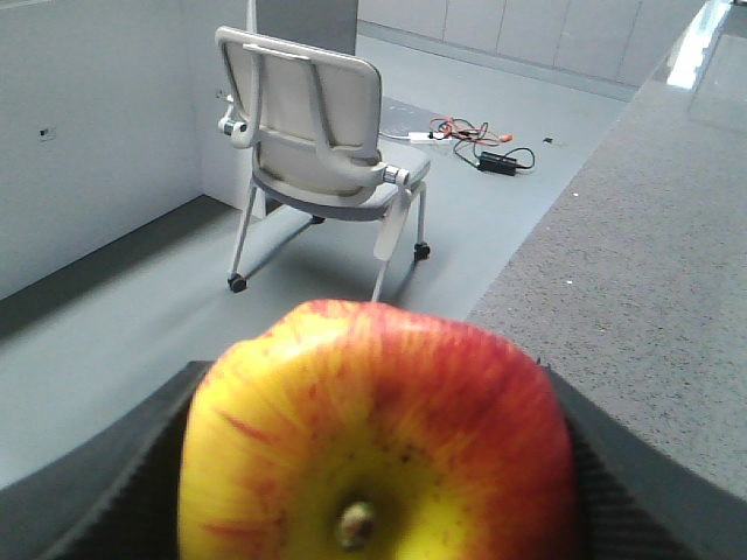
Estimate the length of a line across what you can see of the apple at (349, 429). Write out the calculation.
Actual size ≈ 6.0 cm
Edges: (187, 429), (566, 429)
Size in pixels = 566 - 187 = 379 px
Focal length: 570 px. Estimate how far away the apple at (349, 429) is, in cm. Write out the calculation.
Distance = focal length * actual size / size in pixels = 570 * 6.0 / 379 = 9.0 cm
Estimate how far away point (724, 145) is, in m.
1.039
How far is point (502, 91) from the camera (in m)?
3.563
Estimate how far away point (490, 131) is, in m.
3.081
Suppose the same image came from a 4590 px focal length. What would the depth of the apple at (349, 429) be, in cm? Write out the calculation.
Distance = focal length * actual size / size in pixels = 4590 * 6.0 / 379 = 72.7 cm
